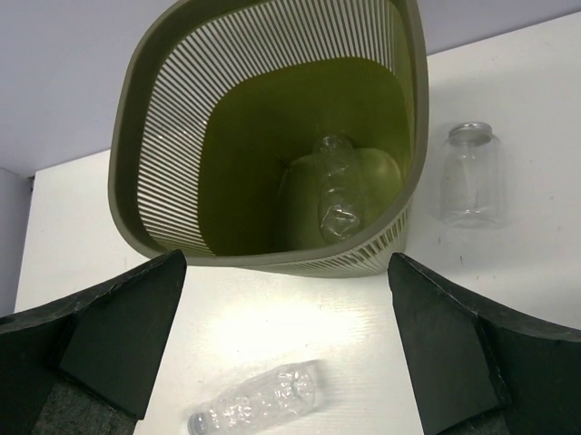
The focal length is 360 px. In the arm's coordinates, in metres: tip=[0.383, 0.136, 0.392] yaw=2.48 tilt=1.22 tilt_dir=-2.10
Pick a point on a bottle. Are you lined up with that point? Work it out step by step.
Bottle: pixel (341, 206)
Spot straight below the gripper: (393, 313)
Error right in the picture ≈ -0.048 m
Error up in the picture ≈ 0.137 m
Picture right, in the arm's axes = (cos(yaw), sin(yaw)) = (cos(2.48), sin(2.48)) = (-0.789, 0.614)
Picture up, in the arm's axes = (-sin(yaw), cos(yaw)) = (-0.614, -0.789)
Move = error right · picture right + error up · picture up = -0.048 · (-0.789, 0.614) + 0.137 · (-0.614, -0.789) = (-0.046, -0.138) m
Target = tip + move = (0.383, 0.136) + (-0.046, -0.138) = (0.337, -0.002) m
Length of the move = √((-0.046)² + (-0.138)²) = 0.145 m
Lined up (within 0.02 m)? 0.145 ≥ 0.02, so no
